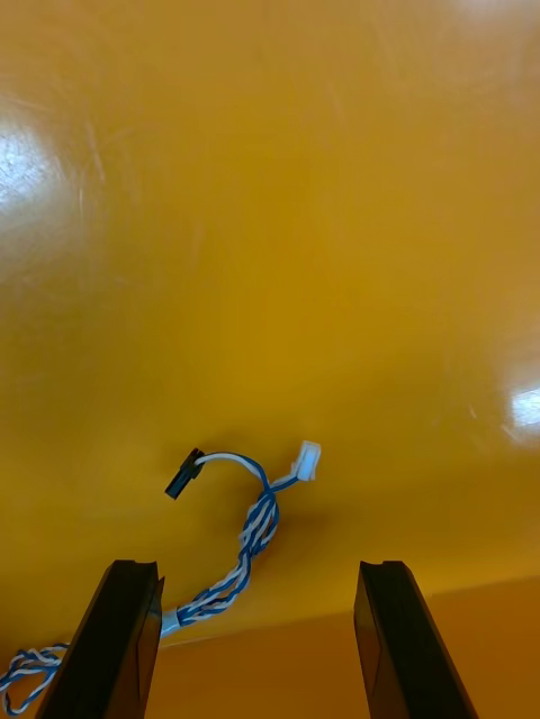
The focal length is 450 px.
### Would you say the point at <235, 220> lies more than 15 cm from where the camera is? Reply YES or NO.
NO

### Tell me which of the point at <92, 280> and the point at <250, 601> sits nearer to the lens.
the point at <92, 280>

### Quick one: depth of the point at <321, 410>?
~10.9 cm

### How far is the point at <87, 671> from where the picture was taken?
~7.3 cm

